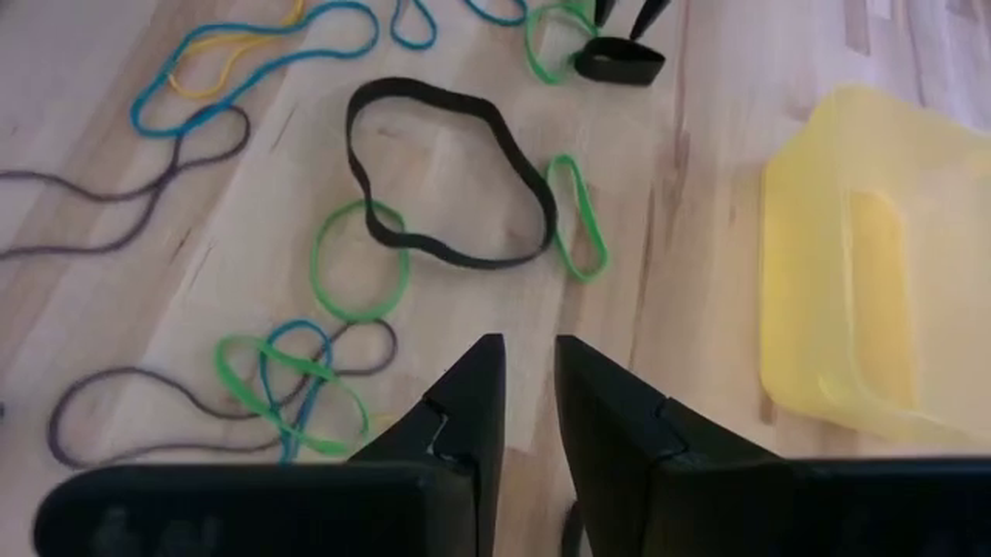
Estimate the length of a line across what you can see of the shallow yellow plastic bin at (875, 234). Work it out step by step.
Real size ~ 18.8 cm
Edge pixels: (875, 92), (875, 432)
Apparent size = 432 - 92 = 340 px
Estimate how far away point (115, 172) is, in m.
0.24
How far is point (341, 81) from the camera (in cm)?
28.2
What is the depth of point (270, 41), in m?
0.28
